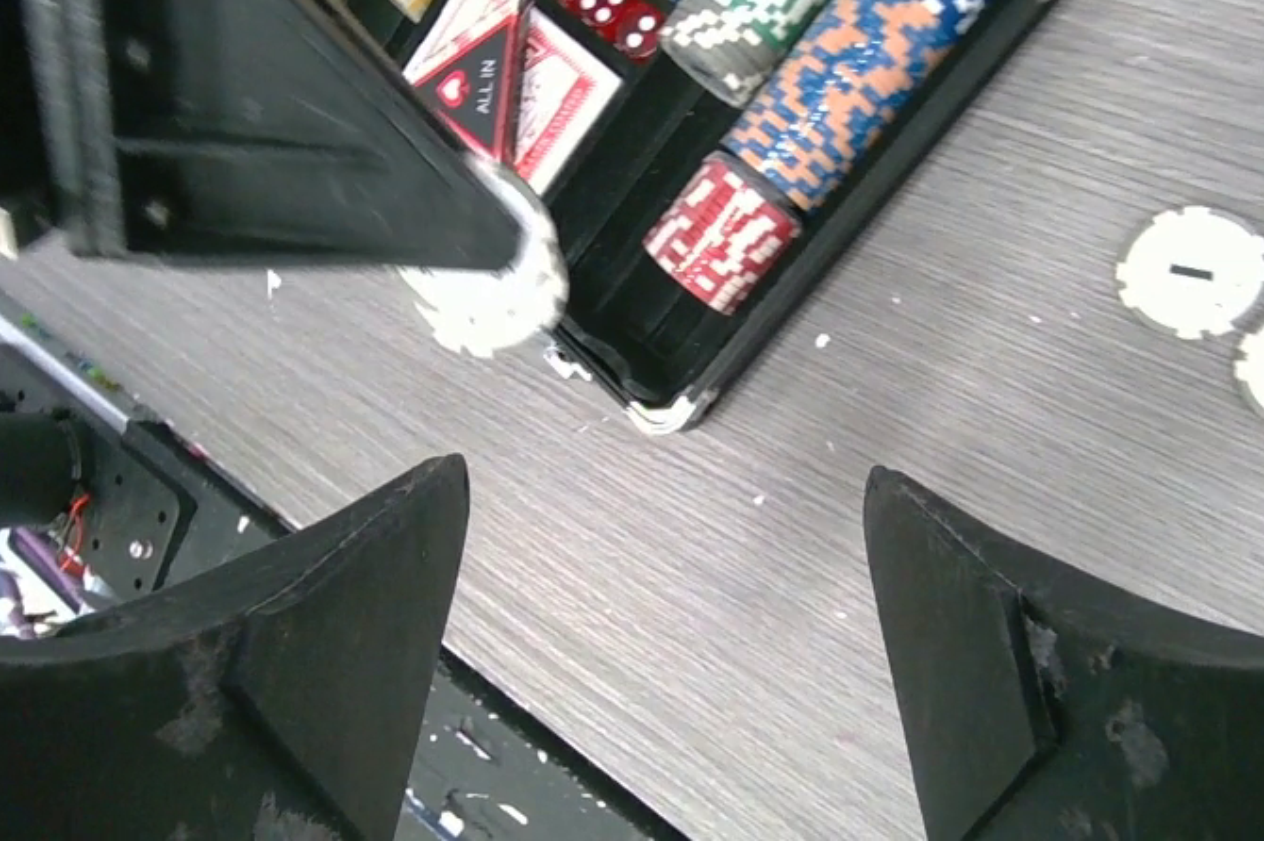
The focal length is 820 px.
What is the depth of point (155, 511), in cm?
42.0
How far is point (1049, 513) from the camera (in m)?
0.261
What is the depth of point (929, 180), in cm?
27.8
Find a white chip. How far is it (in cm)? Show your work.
Location: (1197, 261)
Opposite edges: (1139, 236), (1247, 308)
Size in the image = sqrt((1247 - 1139)^2 + (308 - 236)^2) = 130 px
True size ≈ 3.7 cm
Depth = focal length * true size / size in the image = 820 * 3.7 / 130 = 23.3 cm
